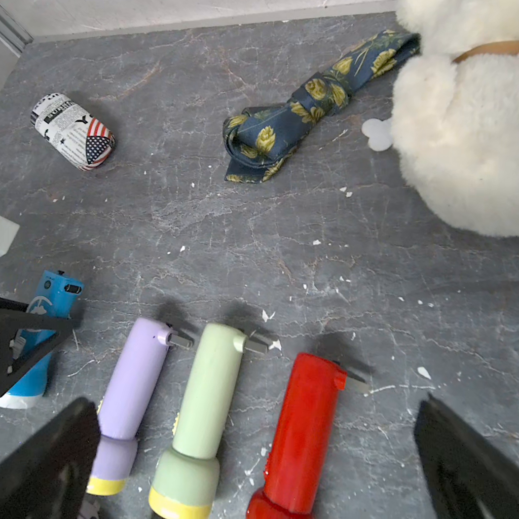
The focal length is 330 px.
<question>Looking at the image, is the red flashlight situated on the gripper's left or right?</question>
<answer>right</answer>
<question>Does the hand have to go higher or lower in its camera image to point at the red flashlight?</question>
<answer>down</answer>
